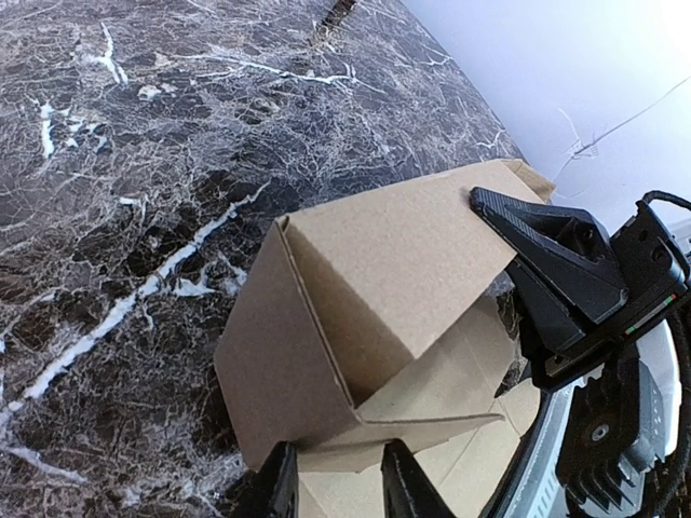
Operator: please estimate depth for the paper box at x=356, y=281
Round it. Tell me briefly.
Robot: About 3 inches from the camera.
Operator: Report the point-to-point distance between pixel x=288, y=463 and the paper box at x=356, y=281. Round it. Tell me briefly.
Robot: They're about 2 inches apart.
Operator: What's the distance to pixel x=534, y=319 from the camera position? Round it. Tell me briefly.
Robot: That's 6 inches.
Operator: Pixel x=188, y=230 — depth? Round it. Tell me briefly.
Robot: Roughly 7 inches.
